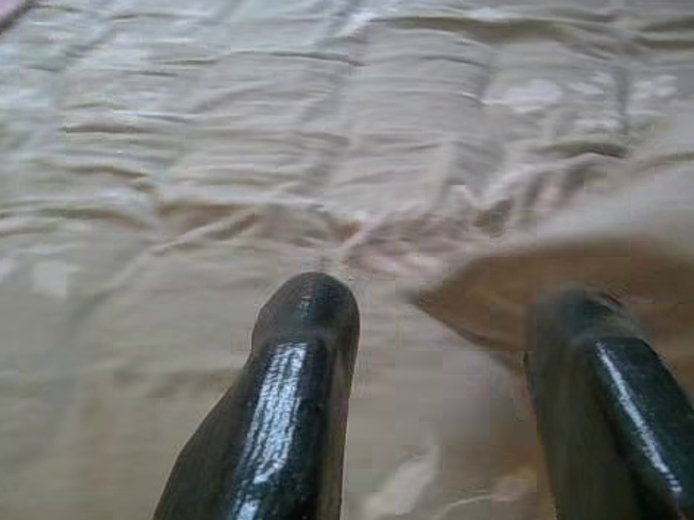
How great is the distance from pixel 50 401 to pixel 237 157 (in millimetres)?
245

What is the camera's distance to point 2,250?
17.78 inches

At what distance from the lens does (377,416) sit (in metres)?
0.345

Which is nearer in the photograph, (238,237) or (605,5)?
(238,237)

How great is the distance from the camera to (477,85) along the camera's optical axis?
581 mm

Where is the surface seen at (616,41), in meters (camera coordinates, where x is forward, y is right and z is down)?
(0.618, 0.291, -0.236)

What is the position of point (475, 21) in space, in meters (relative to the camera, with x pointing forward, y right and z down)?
(0.657, 0.144, -0.268)

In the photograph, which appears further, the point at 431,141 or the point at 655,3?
the point at 655,3

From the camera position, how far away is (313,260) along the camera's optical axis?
1.421ft

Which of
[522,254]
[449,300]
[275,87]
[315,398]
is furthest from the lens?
[275,87]

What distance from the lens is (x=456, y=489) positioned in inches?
12.32

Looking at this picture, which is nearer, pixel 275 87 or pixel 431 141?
pixel 431 141

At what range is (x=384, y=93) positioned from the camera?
57.5cm

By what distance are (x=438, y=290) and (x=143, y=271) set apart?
0.216 metres

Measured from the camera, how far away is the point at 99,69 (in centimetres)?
61.6

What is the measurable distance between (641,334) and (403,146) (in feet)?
1.493

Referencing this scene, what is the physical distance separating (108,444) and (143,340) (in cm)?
7.1

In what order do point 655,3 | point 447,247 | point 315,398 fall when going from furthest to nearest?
point 655,3
point 447,247
point 315,398

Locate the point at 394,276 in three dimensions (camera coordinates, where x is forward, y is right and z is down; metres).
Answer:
(0.416, 0.034, 0.012)

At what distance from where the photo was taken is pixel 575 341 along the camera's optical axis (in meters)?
0.075

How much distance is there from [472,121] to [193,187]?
0.837 ft

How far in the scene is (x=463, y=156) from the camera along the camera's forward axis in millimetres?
504

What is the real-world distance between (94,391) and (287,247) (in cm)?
15.9
